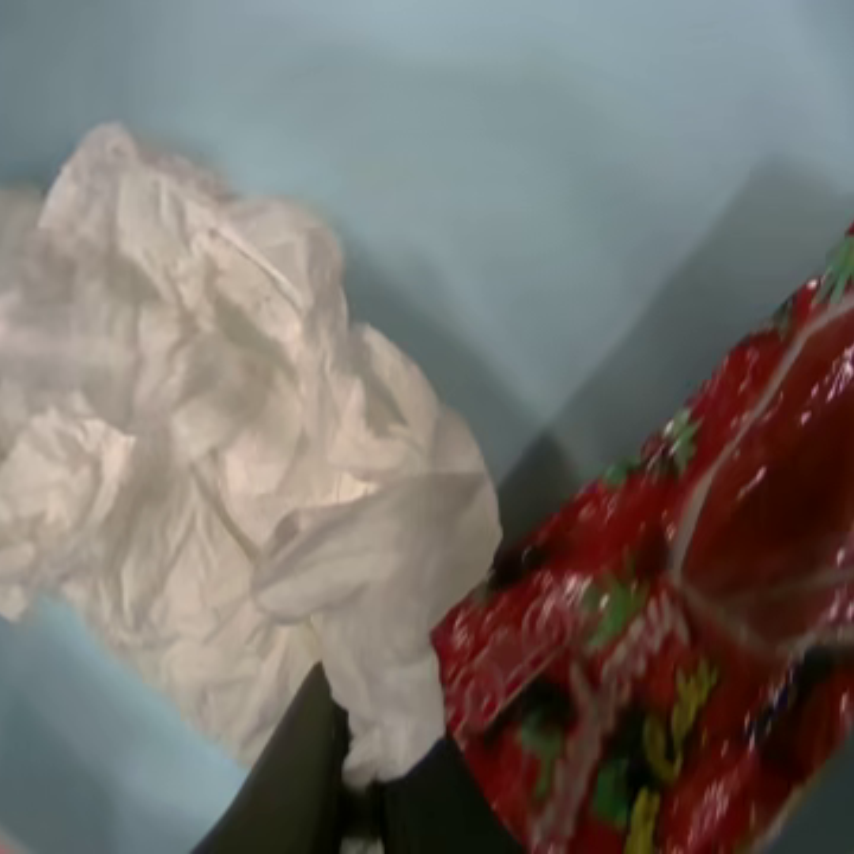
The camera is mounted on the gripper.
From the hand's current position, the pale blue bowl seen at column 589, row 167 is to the right.
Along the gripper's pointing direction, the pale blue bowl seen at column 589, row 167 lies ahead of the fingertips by 2.2 inches.
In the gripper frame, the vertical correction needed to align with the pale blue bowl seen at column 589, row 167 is 2.2 inches up.
